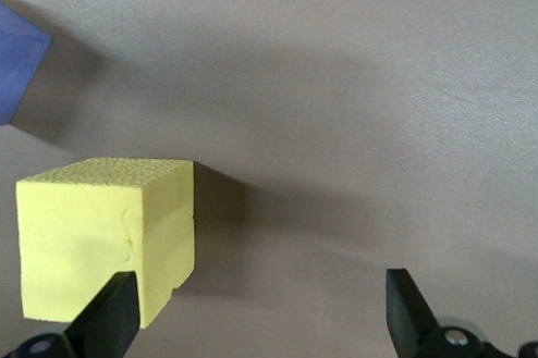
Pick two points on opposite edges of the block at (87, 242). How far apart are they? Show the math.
Physical span ≈ 8.0 cm
Edges: (20, 242), (193, 242)
Span in the image = 193 - 20 = 173 px
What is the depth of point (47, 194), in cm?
17.7
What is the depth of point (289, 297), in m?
0.23
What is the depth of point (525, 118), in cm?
20.4
